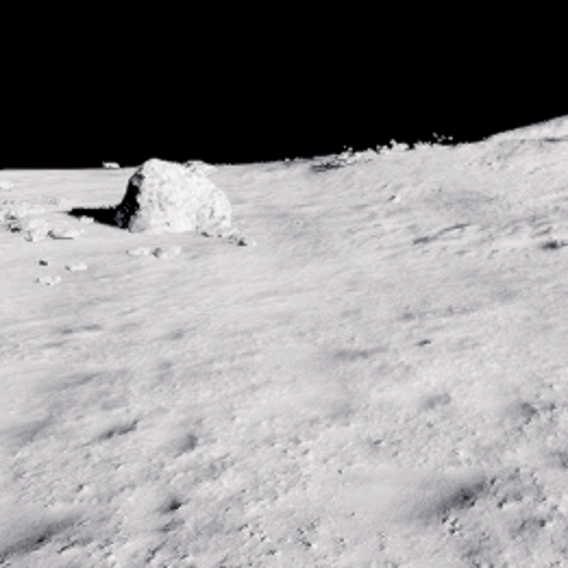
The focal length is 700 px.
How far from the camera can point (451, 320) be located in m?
12.6

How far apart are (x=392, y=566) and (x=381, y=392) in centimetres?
388

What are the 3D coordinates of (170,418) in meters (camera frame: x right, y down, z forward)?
(-1.53, 1.80, 9.06)

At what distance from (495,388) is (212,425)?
378cm

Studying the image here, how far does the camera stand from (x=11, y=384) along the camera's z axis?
33.5ft

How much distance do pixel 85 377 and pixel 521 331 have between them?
6969 mm

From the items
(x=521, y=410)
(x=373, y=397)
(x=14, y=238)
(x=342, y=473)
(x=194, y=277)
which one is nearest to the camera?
(x=342, y=473)

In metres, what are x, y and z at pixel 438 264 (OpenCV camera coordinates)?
(3.44, -0.42, 16.82)

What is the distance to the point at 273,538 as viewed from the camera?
640 centimetres

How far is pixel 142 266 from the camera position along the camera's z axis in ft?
55.8

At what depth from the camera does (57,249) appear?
18.5 metres

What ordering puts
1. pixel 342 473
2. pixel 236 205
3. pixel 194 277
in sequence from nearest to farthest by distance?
pixel 342 473, pixel 194 277, pixel 236 205

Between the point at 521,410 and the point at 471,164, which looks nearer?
the point at 521,410

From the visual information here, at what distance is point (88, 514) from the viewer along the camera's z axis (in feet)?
22.4

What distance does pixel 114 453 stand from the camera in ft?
26.7

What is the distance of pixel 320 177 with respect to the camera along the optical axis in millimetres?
32852

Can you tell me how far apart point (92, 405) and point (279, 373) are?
111 inches

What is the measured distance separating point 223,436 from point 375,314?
540 cm

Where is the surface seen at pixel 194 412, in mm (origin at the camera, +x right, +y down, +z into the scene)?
(-1237, 1740, 9236)

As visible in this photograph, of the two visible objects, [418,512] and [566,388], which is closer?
[418,512]

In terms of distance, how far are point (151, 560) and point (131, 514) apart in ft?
2.72

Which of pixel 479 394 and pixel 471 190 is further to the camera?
pixel 471 190

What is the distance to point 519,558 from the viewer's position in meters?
6.02
